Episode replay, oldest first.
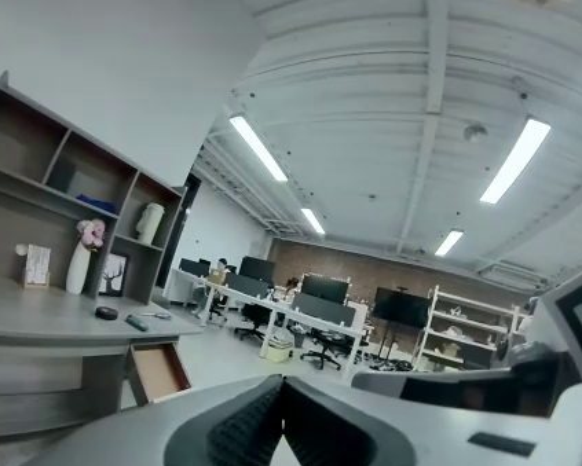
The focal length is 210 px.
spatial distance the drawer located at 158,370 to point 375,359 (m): 4.4
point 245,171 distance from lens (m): 3.7
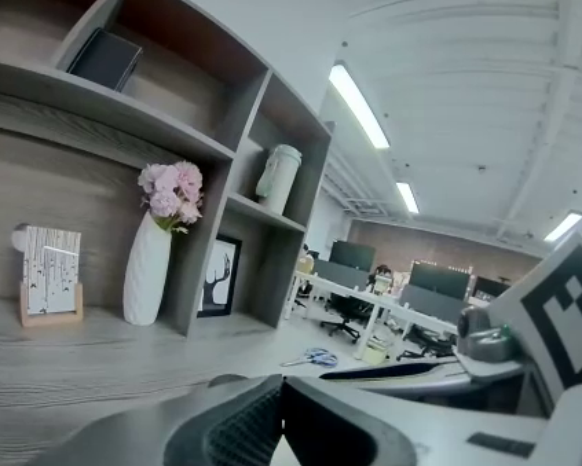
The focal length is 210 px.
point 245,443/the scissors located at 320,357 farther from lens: scissors located at 320,357
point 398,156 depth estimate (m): 3.0
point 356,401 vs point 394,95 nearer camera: point 356,401
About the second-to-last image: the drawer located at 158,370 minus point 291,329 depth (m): -2.8
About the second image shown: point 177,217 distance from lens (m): 0.3
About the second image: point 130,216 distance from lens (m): 0.3
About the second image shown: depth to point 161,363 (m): 0.2
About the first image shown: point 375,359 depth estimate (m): 3.6
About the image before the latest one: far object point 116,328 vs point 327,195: point 327,195
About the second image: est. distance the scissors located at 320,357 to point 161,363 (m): 0.3
